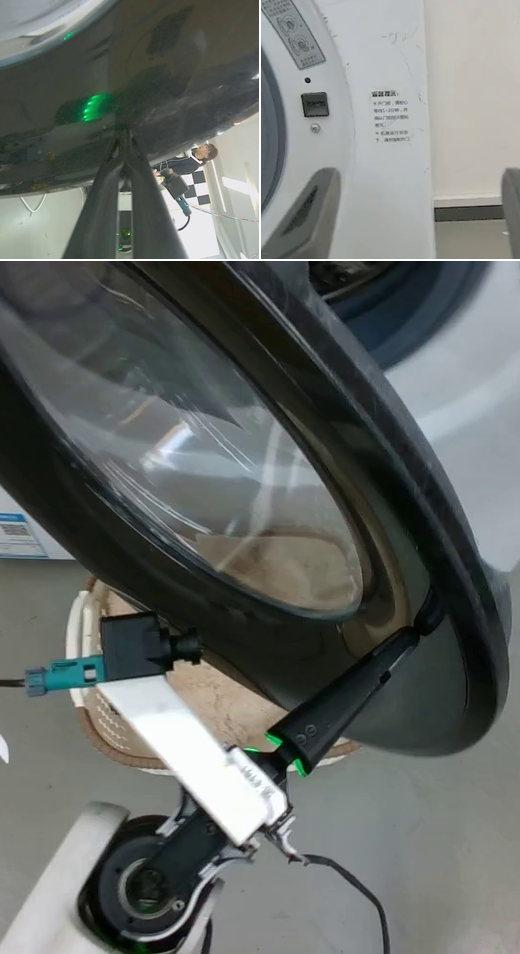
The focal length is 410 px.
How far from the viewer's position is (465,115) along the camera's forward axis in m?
0.859

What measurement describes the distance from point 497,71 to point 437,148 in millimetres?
202

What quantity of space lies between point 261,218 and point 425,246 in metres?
0.171

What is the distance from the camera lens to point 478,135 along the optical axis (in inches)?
34.41

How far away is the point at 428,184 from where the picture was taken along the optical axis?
0.363m

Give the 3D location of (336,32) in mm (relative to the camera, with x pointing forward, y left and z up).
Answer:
(322, 41, 74)

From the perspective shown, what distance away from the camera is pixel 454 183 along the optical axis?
36.31 inches

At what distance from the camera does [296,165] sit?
0.390 m

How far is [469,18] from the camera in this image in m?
0.786

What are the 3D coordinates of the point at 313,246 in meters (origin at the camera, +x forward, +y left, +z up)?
(0.085, 0.016, -0.025)

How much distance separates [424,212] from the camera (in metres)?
0.373

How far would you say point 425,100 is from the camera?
0.336 meters

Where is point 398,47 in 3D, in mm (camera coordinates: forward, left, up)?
(321, -6, 63)

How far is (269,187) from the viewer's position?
0.400 meters
